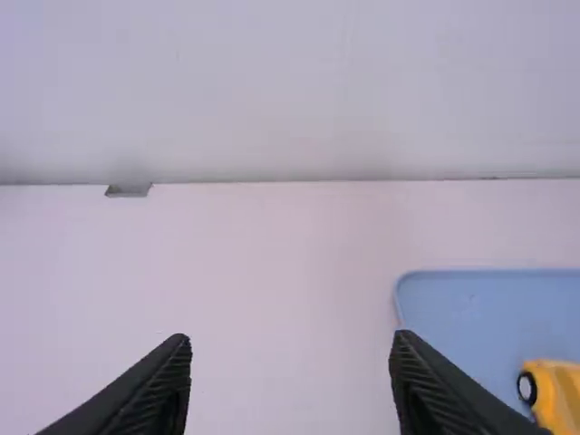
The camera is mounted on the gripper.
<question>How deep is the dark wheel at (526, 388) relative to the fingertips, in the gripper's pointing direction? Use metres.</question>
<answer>0.157</answer>
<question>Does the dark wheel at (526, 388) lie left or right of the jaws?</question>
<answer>right</answer>
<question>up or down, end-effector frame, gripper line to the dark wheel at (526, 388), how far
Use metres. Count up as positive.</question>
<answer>-0.208</answer>
